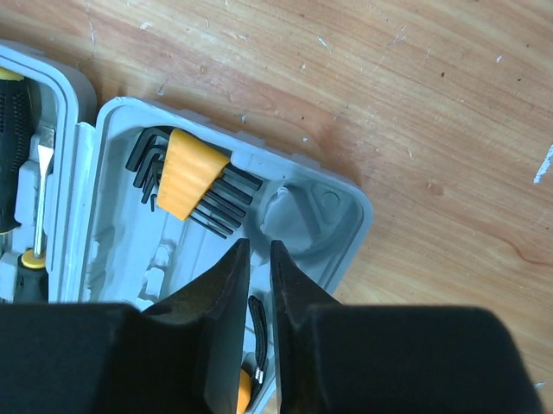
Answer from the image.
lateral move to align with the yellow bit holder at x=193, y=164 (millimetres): 28 left
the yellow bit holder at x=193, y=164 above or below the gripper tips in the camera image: above
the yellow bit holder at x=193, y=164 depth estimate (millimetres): 144
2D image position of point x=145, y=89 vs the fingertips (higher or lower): higher
